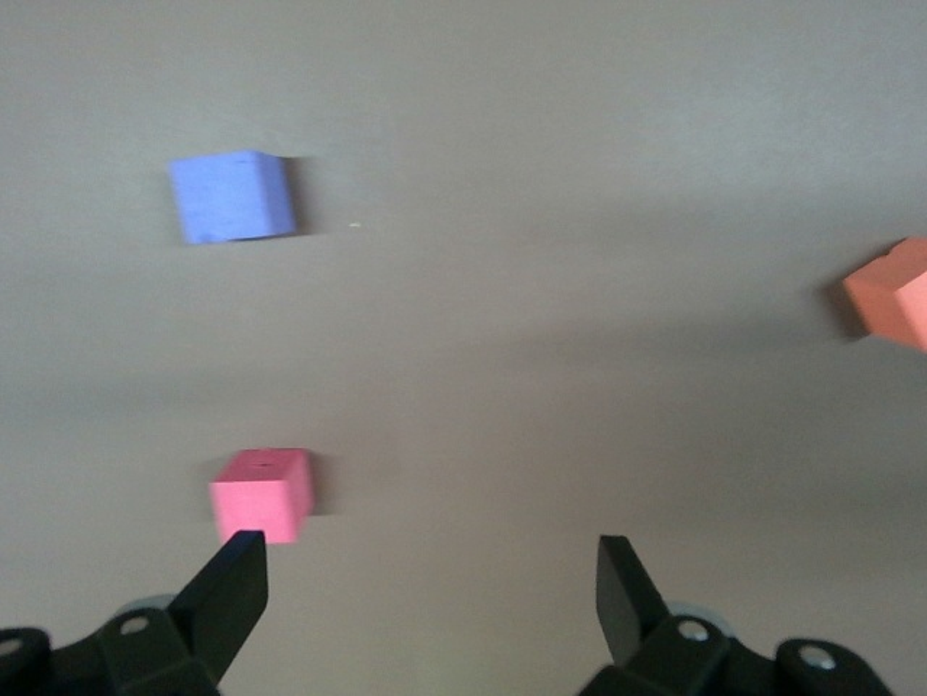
[request] In the camera view, which horizontal direction from the gripper is the purple-blue cube at pixel 229,196 in?
[reply] left
[request] From the pinkish-red cube at pixel 262,493 to the purple-blue cube at pixel 229,196: what is the 3D move in camera-relative left/right, up/down and forward/back? Measure in centimeters. Use signs: + is right and down and forward.
[reply] 0.0, -22.6, -6.4
